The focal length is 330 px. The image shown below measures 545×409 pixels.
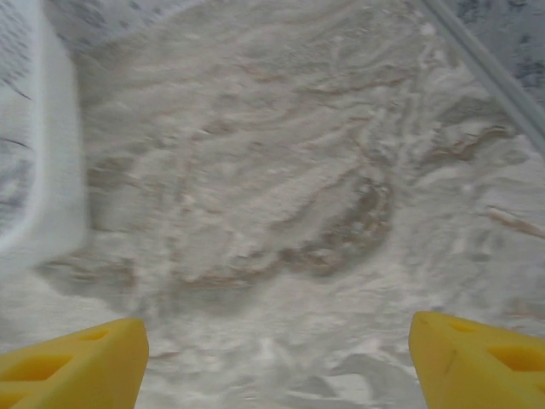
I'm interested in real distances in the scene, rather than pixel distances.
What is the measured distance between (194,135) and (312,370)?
0.26 m

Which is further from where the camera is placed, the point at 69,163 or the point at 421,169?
the point at 69,163

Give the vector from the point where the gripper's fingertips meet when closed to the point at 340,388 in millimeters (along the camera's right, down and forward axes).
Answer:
(49, 102, 153)

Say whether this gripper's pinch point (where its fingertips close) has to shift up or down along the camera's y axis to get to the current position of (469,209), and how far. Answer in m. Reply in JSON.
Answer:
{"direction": "up", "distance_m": 0.032}

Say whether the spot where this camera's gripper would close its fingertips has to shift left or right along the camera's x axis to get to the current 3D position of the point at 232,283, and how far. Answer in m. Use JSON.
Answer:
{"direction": "left", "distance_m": 0.038}

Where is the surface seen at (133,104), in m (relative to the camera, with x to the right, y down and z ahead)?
(-0.173, -0.124, 0.407)

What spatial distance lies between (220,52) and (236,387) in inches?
14.58

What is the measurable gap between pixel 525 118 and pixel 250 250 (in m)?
0.28

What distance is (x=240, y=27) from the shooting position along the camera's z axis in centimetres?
42.5

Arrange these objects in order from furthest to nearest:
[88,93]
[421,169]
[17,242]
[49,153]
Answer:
[88,93]
[421,169]
[49,153]
[17,242]

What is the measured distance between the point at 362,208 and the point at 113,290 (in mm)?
244

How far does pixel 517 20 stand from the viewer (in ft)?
1.13

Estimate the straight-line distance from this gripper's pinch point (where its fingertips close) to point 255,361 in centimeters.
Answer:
19.4

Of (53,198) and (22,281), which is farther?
(22,281)

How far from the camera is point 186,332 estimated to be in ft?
0.93

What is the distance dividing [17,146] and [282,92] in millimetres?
332

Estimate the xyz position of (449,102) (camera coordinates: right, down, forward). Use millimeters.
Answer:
(172, -100, 324)

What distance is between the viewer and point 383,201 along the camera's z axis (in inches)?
11.68

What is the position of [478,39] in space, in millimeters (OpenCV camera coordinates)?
(225, -182, 362)

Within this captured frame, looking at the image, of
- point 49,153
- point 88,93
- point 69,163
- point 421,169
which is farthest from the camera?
point 88,93

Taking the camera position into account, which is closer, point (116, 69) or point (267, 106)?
point (267, 106)

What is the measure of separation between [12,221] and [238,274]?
0.27 m

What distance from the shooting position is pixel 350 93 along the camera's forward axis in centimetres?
35.1

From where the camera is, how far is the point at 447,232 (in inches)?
10.85

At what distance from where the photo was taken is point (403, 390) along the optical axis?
0.24 metres

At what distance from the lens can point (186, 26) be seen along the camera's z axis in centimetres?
44.7

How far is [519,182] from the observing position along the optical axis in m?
0.28
